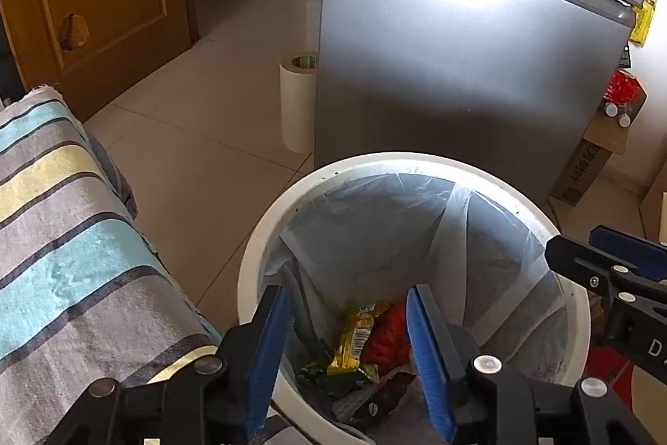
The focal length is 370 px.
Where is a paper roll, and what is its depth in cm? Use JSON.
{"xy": [299, 104], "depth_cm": 88.2}
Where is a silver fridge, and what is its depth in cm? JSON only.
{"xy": [475, 21], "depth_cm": 45.6}
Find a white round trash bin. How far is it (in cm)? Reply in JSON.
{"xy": [260, 236], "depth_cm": 23.7}
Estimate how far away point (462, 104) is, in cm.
55.6
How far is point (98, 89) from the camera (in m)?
1.036
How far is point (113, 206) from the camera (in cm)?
20.1
